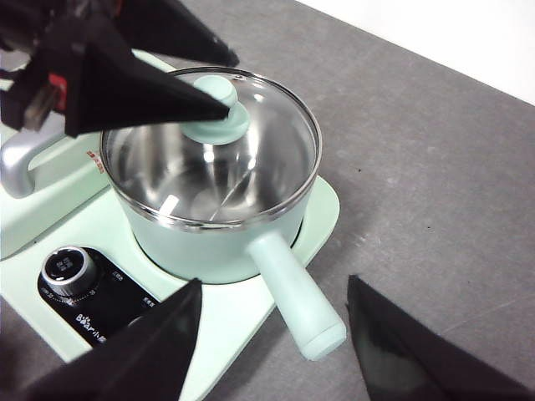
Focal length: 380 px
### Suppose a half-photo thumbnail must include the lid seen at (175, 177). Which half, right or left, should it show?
left

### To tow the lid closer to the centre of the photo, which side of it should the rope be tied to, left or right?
right

